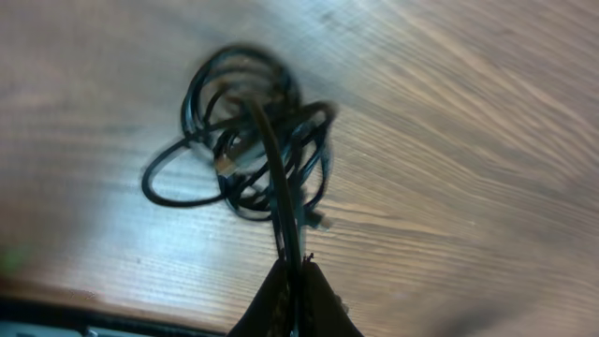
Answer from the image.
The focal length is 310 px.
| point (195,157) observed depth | 254mm |
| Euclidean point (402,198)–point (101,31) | 286mm |
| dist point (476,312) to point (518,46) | 328mm |
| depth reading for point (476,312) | 396mm |
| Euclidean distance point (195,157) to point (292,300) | 200mm |
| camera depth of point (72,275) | 285mm |
